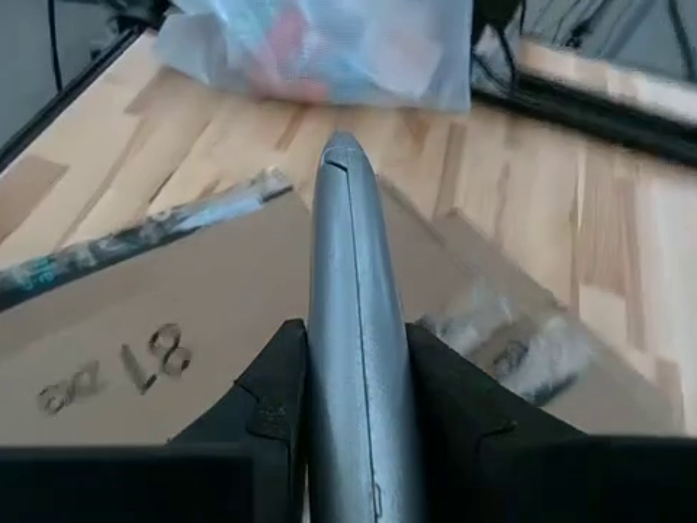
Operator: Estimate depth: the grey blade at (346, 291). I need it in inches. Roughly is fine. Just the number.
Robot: 4
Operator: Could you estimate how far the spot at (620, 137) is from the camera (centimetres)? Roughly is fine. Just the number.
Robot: 59
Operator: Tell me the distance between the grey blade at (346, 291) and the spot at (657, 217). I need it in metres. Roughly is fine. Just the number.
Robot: 0.55
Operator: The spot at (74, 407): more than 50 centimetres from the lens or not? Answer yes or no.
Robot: no
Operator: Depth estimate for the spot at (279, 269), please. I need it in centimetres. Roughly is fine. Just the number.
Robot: 40
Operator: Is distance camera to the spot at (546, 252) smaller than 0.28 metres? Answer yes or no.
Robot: no
